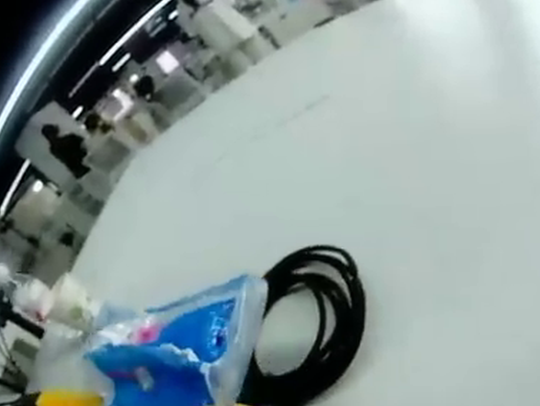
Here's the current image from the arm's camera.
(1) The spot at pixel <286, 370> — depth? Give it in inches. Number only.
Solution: 6.8
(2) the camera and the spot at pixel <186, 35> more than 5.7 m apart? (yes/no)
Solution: no
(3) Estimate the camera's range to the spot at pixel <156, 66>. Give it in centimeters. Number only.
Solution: 290.5
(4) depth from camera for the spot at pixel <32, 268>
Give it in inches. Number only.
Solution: 132.7
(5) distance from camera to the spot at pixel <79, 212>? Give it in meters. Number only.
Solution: 3.305
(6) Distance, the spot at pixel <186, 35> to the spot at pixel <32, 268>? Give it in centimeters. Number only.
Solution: 382.6
